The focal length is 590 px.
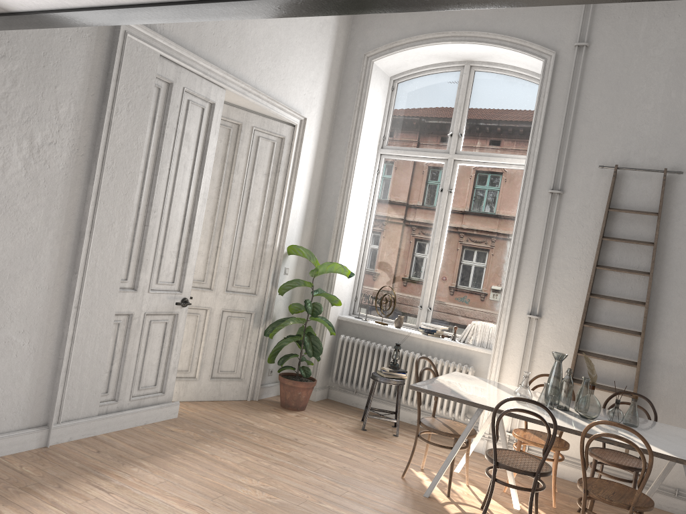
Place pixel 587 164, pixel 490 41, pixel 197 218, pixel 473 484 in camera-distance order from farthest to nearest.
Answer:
pixel 490 41 → pixel 587 164 → pixel 197 218 → pixel 473 484

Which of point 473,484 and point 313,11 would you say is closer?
point 313,11

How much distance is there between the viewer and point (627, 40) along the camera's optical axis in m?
5.27

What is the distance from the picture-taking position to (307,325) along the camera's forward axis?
6564 millimetres

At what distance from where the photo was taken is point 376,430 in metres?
5.72

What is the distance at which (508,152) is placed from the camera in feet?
20.3

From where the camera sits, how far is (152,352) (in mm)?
4778

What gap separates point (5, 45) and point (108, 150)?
897 millimetres

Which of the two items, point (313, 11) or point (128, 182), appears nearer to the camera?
point (313, 11)

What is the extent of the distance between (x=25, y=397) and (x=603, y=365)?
14.8ft

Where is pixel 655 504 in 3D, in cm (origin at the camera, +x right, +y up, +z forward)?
(257, -199, 489)

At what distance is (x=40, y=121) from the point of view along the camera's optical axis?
142 inches

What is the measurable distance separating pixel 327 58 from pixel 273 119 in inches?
40.4

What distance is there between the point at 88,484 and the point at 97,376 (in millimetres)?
944

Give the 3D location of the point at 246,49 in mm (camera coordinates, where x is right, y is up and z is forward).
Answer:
(-837, 1843, 5136)

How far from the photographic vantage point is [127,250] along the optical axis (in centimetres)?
440

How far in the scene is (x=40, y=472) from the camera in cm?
356

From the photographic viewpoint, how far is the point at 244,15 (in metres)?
2.31

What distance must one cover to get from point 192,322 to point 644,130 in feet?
14.4

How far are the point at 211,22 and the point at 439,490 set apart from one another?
4.03 metres

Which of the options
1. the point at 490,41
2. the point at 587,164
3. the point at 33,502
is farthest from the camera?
the point at 490,41

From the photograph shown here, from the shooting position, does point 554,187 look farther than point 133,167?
Yes

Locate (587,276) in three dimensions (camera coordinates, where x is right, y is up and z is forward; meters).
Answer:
(2.17, -0.12, 5.28)
